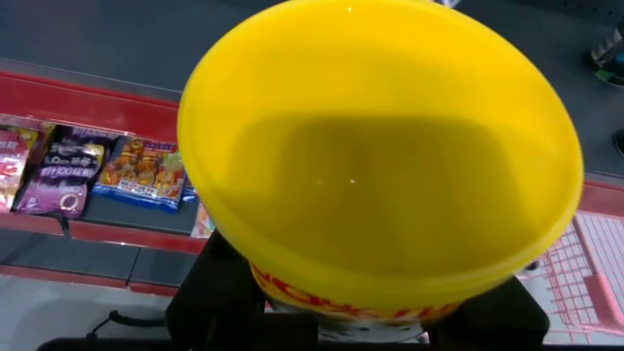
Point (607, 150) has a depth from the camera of 345 mm.
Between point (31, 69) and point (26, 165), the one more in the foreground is point (31, 69).
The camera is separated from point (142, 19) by 317 mm.
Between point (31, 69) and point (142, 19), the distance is 106 mm.
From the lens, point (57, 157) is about 646 mm away.
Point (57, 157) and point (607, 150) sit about 883 mm from each other.
